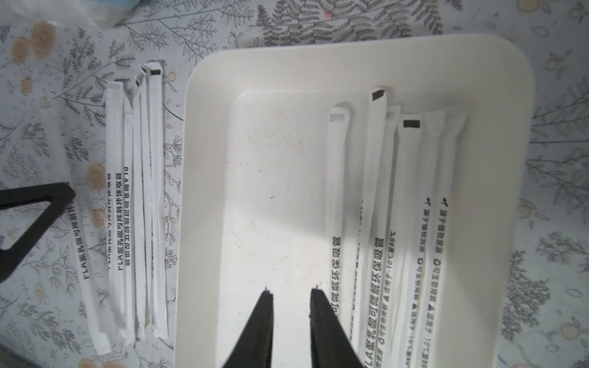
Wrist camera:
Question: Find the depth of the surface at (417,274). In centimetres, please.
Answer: About 13.6 cm

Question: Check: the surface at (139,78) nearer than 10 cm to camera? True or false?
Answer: False

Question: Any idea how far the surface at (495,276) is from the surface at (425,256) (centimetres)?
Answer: About 3.7 cm

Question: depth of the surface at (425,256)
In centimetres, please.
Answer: About 13.5 cm

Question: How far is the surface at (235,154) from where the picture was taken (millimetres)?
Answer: About 171 mm

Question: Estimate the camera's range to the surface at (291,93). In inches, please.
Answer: About 6.2 in

